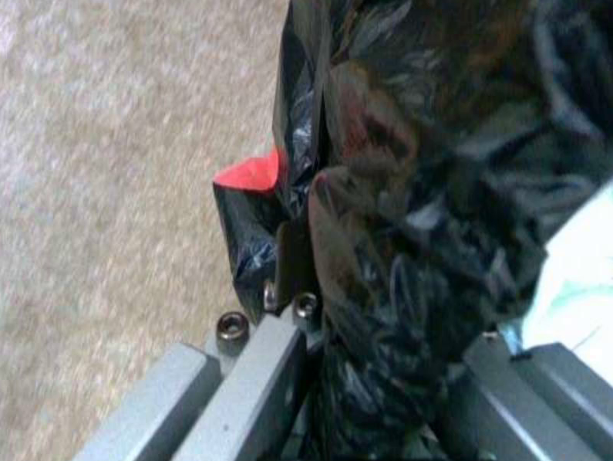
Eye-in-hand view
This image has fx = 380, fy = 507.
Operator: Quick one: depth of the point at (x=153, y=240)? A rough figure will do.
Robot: around 32cm
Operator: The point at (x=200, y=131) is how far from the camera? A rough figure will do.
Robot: around 35cm
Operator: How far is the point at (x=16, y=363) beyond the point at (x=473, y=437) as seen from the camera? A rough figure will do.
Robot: around 20cm
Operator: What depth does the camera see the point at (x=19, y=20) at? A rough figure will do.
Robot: around 34cm
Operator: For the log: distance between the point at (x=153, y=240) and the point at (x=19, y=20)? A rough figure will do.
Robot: around 21cm
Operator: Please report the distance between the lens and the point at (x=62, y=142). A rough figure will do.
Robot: around 32cm
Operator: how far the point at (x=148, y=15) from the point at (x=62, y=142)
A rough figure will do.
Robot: around 13cm
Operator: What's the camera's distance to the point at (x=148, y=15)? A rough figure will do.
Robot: around 37cm
